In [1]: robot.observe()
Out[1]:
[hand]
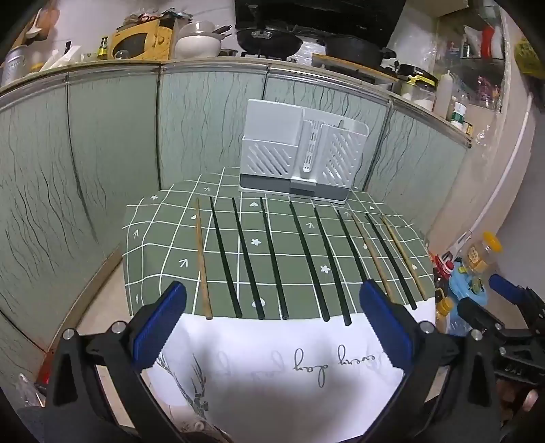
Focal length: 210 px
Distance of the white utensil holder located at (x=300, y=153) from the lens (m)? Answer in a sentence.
The camera is 0.39 meters from the white utensil holder located at (x=300, y=153).
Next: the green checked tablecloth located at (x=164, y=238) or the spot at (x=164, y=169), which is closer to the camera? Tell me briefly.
The green checked tablecloth located at (x=164, y=238), it seems.
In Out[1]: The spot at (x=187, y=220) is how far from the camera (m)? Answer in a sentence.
Its depth is about 0.32 meters.
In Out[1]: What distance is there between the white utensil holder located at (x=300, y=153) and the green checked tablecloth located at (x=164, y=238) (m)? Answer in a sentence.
They're about 0.29 meters apart.
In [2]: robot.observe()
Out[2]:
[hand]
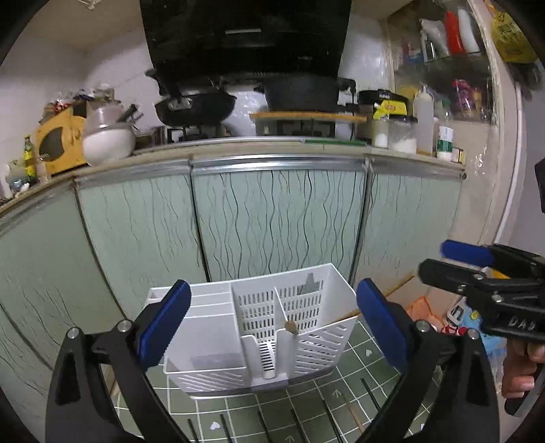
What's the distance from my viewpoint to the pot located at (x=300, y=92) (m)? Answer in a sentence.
The depth is 0.61 meters.
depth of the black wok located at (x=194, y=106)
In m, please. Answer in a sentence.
The black wok located at (x=194, y=106) sits about 0.57 meters away.
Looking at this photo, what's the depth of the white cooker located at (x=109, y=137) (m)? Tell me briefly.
Roughly 0.42 meters from the viewpoint.
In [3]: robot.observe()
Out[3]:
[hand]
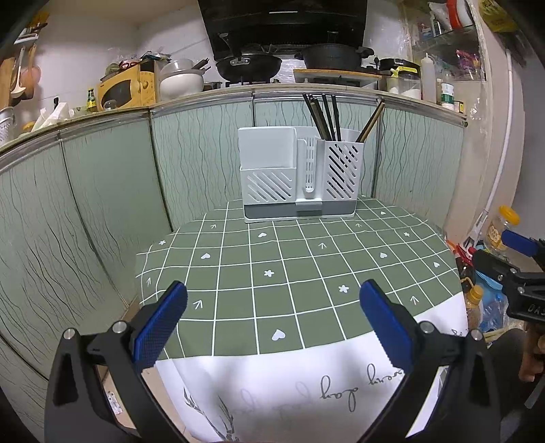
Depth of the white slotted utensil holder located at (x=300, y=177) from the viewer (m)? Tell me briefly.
Depth: 0.39 meters.
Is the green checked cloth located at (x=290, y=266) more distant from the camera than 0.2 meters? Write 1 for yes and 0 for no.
1
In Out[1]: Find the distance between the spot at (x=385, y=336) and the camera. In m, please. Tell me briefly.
0.08 meters from the camera.
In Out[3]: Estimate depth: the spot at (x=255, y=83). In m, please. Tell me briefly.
0.91 meters.
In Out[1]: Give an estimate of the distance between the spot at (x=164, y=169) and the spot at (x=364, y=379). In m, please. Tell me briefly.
Best guess: 1.02 meters.
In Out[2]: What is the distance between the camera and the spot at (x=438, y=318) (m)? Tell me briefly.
Close to 0.53 meters.
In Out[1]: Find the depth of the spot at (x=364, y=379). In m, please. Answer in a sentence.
It's 0.16 meters away.
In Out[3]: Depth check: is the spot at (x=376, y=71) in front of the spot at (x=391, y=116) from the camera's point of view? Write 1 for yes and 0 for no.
0
